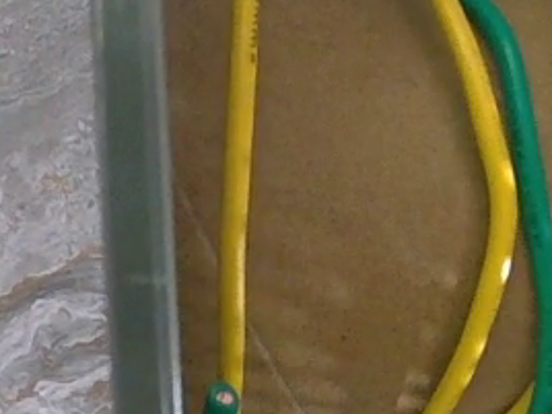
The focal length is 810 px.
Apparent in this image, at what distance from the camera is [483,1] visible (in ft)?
0.32

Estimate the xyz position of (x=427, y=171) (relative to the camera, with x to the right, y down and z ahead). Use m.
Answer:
(0.017, -0.004, 0.095)

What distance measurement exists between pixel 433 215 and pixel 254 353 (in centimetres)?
2.6

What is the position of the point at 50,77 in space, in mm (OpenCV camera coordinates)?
(-83, -48, 292)

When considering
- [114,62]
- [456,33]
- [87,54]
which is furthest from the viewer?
[87,54]

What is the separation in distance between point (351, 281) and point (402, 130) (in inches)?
0.71

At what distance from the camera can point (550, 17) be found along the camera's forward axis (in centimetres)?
10.1

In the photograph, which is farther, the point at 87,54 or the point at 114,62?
the point at 87,54

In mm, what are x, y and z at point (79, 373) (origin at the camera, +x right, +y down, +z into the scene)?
(-75, 64, 300)

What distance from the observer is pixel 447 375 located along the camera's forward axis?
10.0cm

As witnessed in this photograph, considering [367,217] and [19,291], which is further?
[19,291]

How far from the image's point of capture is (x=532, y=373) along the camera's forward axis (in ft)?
0.34

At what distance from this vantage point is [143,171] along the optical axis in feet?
0.15

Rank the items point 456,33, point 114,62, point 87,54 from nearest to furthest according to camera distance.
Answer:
point 114,62 < point 456,33 < point 87,54

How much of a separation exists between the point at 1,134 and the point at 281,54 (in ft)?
0.74

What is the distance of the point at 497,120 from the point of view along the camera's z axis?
0.09m

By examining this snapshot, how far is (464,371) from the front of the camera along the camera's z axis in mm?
99

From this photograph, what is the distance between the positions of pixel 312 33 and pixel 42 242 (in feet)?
0.73

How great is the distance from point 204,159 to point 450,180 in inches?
1.11

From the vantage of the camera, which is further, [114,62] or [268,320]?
[268,320]

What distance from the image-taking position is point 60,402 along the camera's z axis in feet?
0.99

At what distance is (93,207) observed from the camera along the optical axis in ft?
0.97
